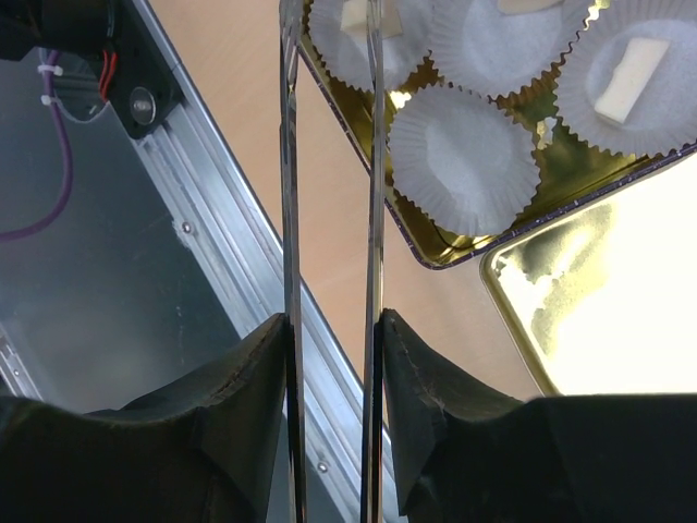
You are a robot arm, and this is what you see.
Please determine how far apart the paper cup at (463,163) and the tray at (579,173) are. Round it.
Close to 6 cm.
Quick one: is the paper cup at (463,163) under 20 cm wide?
Yep.
Where along the depth axis is the paper cup at (463,163), counting from the camera? Round it.
Maybe 24 cm.
